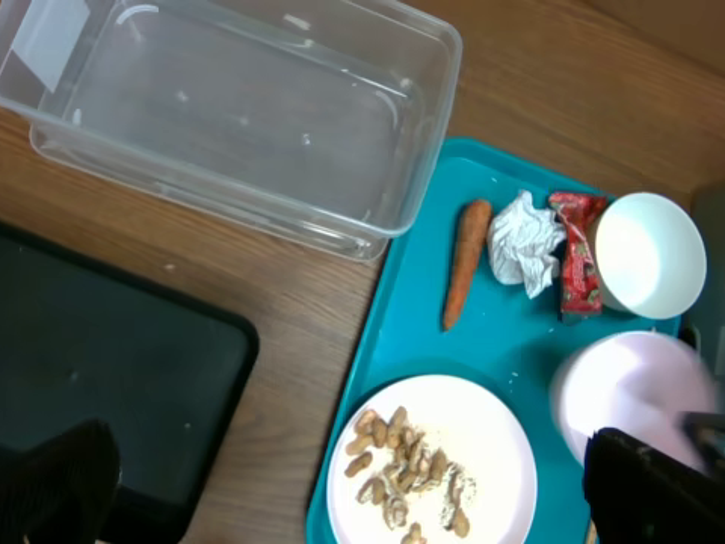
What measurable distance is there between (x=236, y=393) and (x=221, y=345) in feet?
0.141

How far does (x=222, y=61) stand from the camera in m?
0.452

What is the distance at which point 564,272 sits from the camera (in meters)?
0.443

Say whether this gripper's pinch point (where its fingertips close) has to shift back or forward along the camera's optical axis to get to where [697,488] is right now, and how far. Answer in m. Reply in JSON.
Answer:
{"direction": "back", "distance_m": 0.026}

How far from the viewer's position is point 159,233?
1.386ft

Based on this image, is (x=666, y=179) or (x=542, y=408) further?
(x=666, y=179)

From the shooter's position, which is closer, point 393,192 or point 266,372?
point 266,372

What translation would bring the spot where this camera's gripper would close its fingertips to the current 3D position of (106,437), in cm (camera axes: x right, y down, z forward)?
(-4.6, -0.2, -0.3)

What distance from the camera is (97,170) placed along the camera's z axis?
415mm

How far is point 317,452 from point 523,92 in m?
0.413

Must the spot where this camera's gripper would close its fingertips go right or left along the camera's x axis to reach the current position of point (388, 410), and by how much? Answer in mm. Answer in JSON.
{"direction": "right", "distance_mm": 26}

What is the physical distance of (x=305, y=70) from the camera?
0.466 meters

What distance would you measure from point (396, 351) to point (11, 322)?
32.1 cm

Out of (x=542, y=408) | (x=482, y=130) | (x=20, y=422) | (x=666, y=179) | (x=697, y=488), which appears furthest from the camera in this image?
(x=666, y=179)

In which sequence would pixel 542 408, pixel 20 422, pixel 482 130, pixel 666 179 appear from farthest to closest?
pixel 666 179
pixel 482 130
pixel 542 408
pixel 20 422

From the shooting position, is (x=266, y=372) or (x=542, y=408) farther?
(x=542, y=408)

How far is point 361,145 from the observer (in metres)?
0.468

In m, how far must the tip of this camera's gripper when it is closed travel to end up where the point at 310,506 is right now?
0.355

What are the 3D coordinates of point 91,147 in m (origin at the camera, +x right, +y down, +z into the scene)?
(-0.225, -0.103, 0.400)

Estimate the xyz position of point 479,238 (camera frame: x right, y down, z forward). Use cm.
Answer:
(10.7, -3.1, 45.3)

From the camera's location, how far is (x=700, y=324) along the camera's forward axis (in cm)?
48.2

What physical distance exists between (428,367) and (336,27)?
1.025ft

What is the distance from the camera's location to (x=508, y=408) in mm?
442

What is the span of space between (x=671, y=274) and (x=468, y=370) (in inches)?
8.71

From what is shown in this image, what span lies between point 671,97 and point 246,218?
19.34 inches

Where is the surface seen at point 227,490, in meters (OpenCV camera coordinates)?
(-0.113, 0.182, 0.405)

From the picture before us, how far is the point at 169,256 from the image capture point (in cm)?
42.1
